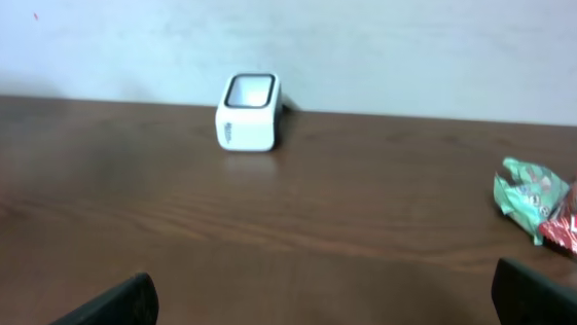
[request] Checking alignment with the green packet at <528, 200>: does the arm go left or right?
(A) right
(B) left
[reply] (A)
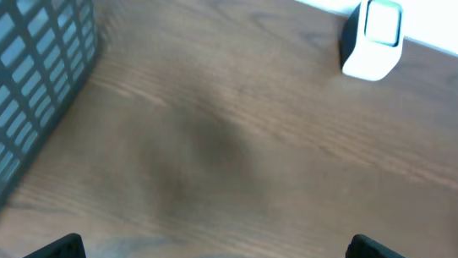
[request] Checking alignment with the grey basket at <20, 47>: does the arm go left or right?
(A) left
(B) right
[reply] (A)
